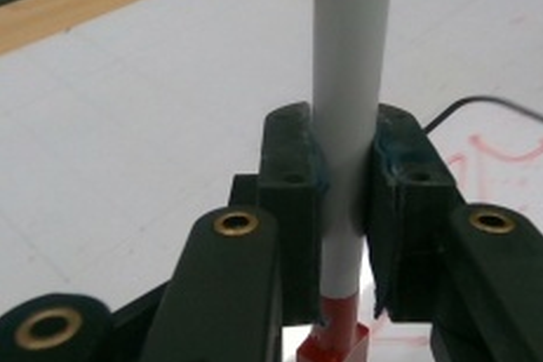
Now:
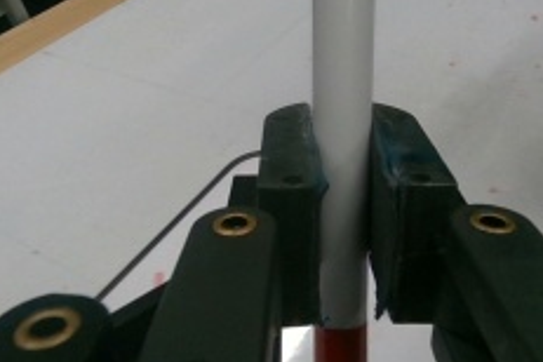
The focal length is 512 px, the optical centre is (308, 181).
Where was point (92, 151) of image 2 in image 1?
[301, 66]
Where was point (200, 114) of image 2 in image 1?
[408, 52]
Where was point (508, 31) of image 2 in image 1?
out of view
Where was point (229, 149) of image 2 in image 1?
[444, 90]
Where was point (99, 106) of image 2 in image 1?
[300, 27]
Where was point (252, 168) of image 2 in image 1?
[479, 110]
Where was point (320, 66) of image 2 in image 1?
moved
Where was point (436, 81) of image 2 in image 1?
out of view
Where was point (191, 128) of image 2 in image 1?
[401, 63]
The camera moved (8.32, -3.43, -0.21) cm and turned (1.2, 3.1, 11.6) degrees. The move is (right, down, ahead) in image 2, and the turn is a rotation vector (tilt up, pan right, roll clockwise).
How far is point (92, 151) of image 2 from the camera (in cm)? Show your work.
In image 1: (301, 66)
Lens distortion: small
Without the rotation = (301, 66) rotated by (-1.2, -3.1, -11.6) degrees = (252, 83)
Disparity in x = 252 − 92 = 160 px
Pixels from centre = 252 − 308 = -56 px
Depth = (focal length × move right − pixels from centre × move ahead) / disparity = (512 × 8.32 − (-56) × (-0.21)) / 160 = (4259.84 − 11.76) / 160 = 4248.08 / 160 = 26.6 cm
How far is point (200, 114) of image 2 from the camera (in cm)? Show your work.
In image 1: (408, 52)
Lens distortion: small
Without the rotation = (408, 52) rotated by (-1.2, -3.1, -11.6) degrees = (353, 50)
Disparity in x = 353 − 200 = 153 px
Pixels from centre = 353 − 308 = 45 px
Depth = (focal length × move right − pixels from centre × move ahead) / disparity = (512 × 8.32 − 45 × (-0.21)) / 153 = (4259.84 − (-9.45)) / 153 = 4269.29 / 153 = 27.9 cm
